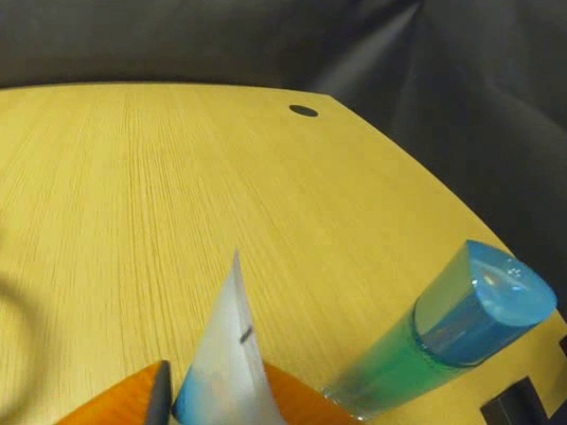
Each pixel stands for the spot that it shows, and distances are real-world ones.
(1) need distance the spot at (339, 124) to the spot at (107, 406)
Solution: It's about 56.2 cm.
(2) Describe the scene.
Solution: A yellowish wood-grain tabletop fills most of the view, with a dark oval hole near its far right corner and dark grey material behind it. A green, see-through container with a blue top leans at the lower right. At the bottom edge are a pale pointed object and orange pieces, probably parts of the gripper.
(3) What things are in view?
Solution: Wood-grain tabletop, green container with blue top, pale pointed object, orange pieces, dark backdrop, black object at lower right.
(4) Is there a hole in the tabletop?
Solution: Yes, a dark oval one.
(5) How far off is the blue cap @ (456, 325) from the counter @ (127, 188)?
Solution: Roughly 28.7 cm.
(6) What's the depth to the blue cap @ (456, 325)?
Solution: 8.7 cm from the camera.
